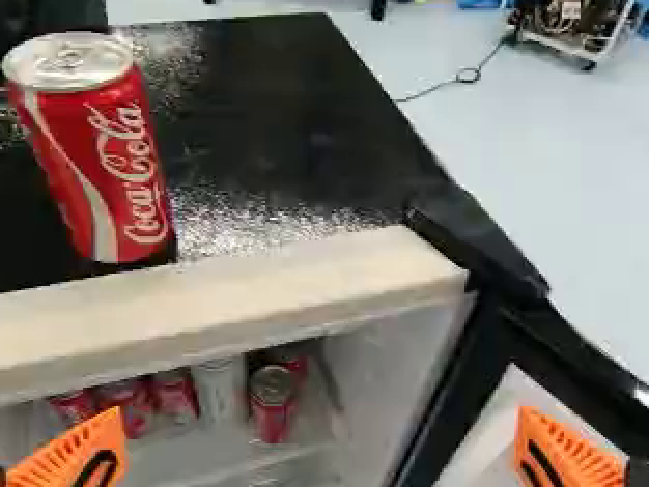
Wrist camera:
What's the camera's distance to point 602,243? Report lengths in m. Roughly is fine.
1.6 m
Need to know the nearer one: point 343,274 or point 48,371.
Point 48,371
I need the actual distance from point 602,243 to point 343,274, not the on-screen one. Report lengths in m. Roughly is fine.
1.6 m
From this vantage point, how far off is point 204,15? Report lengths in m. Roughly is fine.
2.7 m
